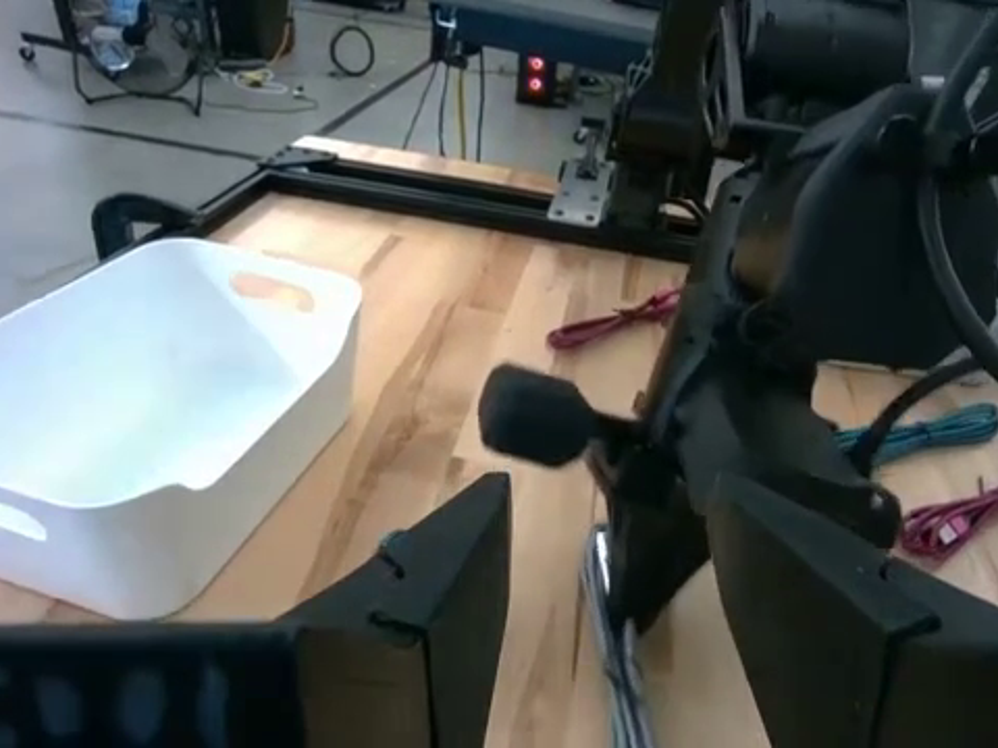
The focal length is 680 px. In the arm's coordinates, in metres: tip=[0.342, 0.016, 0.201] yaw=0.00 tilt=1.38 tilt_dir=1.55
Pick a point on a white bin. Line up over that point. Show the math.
White bin: pixel (102, 433)
Where the gripper would land: below the picture
Error right in the picture ≈ -0.242 m
Error up in the picture ≈ 0.222 m
Picture right, in the arm's axes = (cos(yaw), sin(yaw)) = (cos(0.00), sin(0.00)) = (1.000, 0.000)
Picture up, in the arm's axes = (-sin(yaw), cos(yaw)) = (0.000, 1.000)
Move = error right * picture right + error up * picture up = -0.242 * (1.000, 0.000) + 0.222 * (0.000, 1.000) = (-0.242, 0.222) m
Target = tip + move = (0.342, 0.016) + (-0.242, 0.222) = (0.100, 0.238) m
Distance to move = sqrt((-0.242)^2 + 0.222^2) = 0.328 m
Lined up to begin with (within 0.02 m)? 0.328 >= 0.02, so no
